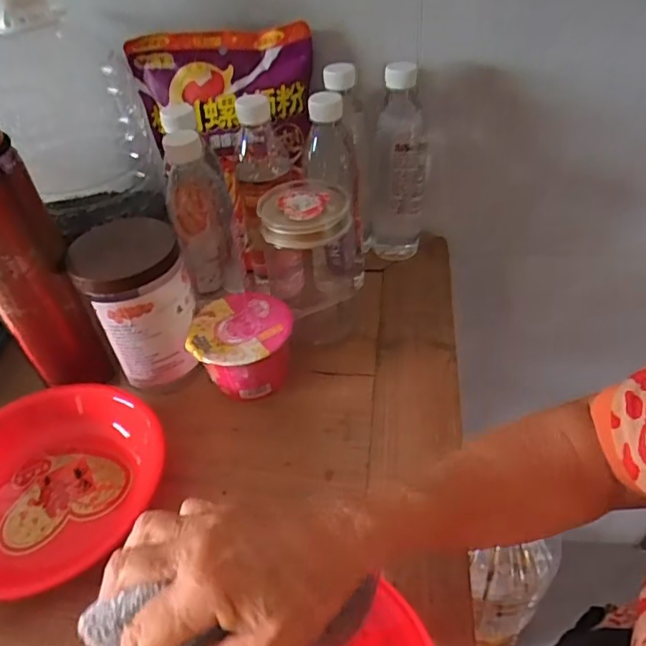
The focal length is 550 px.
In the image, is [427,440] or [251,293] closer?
[427,440]

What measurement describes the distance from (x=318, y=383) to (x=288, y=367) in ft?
0.123

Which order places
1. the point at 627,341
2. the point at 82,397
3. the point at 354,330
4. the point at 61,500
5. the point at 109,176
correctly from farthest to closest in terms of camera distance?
the point at 627,341 → the point at 109,176 → the point at 354,330 → the point at 82,397 → the point at 61,500

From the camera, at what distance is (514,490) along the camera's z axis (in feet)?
1.023

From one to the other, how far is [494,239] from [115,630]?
62.6 centimetres

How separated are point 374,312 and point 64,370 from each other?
0.330 meters

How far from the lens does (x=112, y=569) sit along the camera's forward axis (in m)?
0.271

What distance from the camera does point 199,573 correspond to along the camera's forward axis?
0.248 m

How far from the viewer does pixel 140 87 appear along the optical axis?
601 mm

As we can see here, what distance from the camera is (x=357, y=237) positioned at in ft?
2.270

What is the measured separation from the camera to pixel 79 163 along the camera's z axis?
2.270 ft

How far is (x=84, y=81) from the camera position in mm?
609

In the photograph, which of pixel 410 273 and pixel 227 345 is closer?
pixel 227 345

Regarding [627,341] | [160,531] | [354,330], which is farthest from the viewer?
[627,341]

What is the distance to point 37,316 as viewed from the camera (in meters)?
0.493

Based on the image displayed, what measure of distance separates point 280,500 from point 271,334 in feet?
0.485

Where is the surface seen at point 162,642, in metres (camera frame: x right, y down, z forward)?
(-0.071, 0.142, 0.244)

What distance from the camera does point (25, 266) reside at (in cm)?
47.0

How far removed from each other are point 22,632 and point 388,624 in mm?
268

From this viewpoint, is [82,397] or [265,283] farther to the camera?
[265,283]

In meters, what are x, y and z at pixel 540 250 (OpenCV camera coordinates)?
(0.292, -0.098, 0.740)

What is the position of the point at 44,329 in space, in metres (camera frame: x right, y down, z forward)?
(-0.254, 0.006, 0.504)
